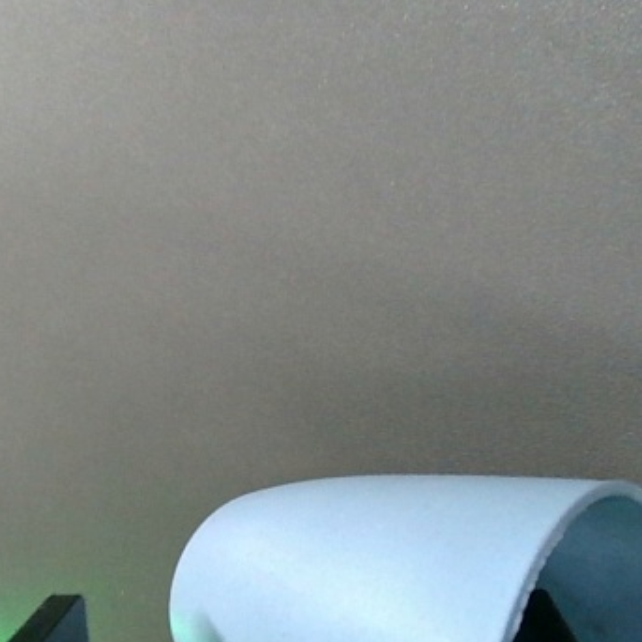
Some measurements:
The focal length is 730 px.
How far laterally do the gripper fingers have to travel to be aligned with the cup located at 437,629 in millimetres?
Right by 24 mm
how far is the cup located at 437,629 off the gripper line vertically in the hand cam
Measure in millimetres.
Up by 26 mm
depth of the cup located at 437,629
Measure in millimetres.
112 mm
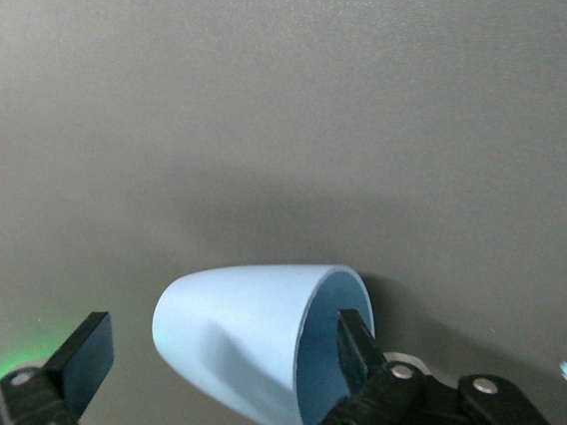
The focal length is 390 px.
How far laterally do the gripper fingers have to travel to be aligned with the cup located at 237,340 in millimetres?
Right by 5 mm
depth of the cup located at 237,340
Measure in millimetres.
161 mm
